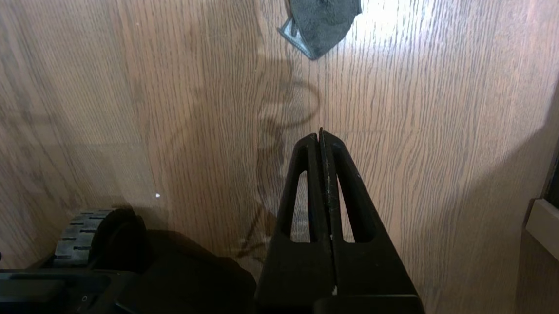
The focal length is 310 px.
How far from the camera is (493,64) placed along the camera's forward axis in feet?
1.355

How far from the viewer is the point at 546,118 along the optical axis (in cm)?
43.6

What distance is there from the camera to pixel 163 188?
52.7 cm

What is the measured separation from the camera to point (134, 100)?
470 millimetres

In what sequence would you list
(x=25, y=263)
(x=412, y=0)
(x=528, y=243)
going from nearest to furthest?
(x=412, y=0)
(x=528, y=243)
(x=25, y=263)

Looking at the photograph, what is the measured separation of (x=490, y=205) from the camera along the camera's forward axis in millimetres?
499

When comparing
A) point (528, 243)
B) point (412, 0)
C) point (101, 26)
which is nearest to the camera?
point (412, 0)

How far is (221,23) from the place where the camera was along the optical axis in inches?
16.47

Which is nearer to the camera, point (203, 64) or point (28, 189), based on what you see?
point (203, 64)

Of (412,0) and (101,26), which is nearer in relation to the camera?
(412,0)

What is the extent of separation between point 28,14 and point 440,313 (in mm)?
837

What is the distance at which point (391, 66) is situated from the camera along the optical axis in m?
0.424

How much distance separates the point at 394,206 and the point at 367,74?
8.72 inches

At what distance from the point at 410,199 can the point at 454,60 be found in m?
0.220

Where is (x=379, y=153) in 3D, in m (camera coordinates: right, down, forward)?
(0.152, -0.006, 0.475)

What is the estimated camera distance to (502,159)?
1.531 ft

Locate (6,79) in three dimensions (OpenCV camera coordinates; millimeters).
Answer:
(-399, -114, 473)

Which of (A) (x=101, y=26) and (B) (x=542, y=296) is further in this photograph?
(B) (x=542, y=296)

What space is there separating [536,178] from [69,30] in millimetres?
723

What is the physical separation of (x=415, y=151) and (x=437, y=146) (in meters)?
0.032

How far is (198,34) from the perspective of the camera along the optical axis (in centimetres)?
42.6

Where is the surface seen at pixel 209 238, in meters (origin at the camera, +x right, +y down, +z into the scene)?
(-0.122, 0.141, 0.559)

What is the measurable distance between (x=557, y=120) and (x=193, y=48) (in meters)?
0.531
